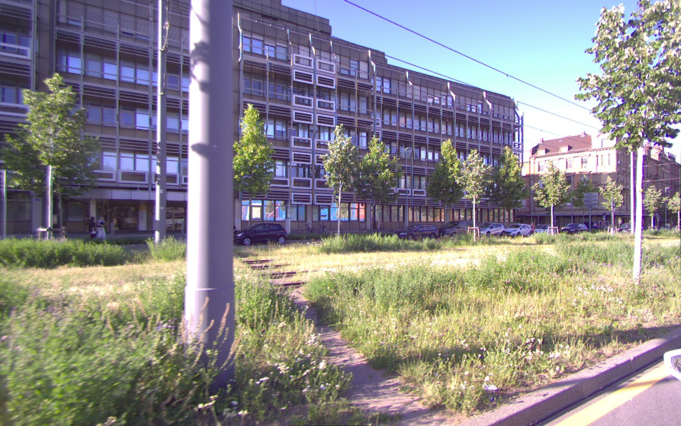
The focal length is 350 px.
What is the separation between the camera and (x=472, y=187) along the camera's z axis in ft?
75.7

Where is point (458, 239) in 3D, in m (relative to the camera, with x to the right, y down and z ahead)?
(6.46, 1.31, 19.48)

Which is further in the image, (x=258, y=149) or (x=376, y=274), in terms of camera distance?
(x=258, y=149)

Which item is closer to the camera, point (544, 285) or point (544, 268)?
point (544, 285)

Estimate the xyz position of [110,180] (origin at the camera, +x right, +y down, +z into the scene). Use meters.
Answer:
(-20.07, -2.87, 30.18)

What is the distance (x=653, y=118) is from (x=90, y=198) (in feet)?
105

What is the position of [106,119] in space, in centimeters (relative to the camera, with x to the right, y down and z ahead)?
(-2048, -794, 3017)

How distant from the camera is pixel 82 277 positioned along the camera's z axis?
22.9ft

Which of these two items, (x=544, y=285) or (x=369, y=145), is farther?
(x=369, y=145)

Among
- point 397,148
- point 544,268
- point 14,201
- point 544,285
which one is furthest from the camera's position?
point 397,148

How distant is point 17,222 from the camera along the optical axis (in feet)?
85.8

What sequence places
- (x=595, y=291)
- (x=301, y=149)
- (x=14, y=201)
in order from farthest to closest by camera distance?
(x=301, y=149) → (x=14, y=201) → (x=595, y=291)

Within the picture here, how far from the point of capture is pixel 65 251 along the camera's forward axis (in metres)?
9.99

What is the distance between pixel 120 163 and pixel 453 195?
3341cm

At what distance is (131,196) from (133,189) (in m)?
6.09

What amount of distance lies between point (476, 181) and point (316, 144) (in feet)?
65.7

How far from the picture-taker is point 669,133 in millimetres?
7050

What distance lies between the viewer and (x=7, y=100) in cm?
2515

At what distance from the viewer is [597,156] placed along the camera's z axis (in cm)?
7241

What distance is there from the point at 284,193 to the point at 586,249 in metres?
28.8

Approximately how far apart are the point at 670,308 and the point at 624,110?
11.6 ft

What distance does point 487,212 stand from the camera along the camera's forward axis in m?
62.3

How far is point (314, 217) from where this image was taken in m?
38.0
